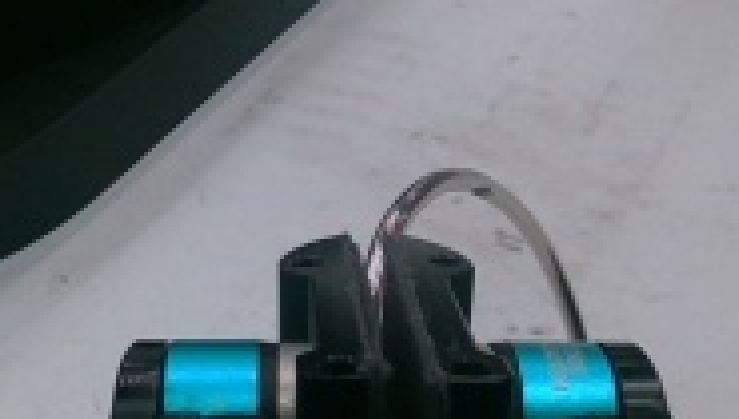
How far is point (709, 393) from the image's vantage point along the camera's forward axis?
0.632ft

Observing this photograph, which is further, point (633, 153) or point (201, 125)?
point (201, 125)

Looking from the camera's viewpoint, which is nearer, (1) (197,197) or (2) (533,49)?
(1) (197,197)

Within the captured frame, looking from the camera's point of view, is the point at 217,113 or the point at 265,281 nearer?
the point at 265,281

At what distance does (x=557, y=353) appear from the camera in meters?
0.092

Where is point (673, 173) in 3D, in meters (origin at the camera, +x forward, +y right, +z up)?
(0.245, 0.082, 0.009)

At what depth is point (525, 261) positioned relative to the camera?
0.225 meters

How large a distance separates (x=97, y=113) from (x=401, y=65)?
4.02 inches

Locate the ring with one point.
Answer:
(485,217)

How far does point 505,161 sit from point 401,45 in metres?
0.070

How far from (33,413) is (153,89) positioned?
0.108 meters

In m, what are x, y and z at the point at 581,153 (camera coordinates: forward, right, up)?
(0.255, 0.059, 0.015)

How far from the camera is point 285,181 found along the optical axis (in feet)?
0.843

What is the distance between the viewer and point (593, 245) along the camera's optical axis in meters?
0.228

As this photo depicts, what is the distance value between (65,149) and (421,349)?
181 mm

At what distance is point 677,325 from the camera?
0.207 meters

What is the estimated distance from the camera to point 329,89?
0.289m

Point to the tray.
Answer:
(45, 125)

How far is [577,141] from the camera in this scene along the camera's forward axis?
259mm
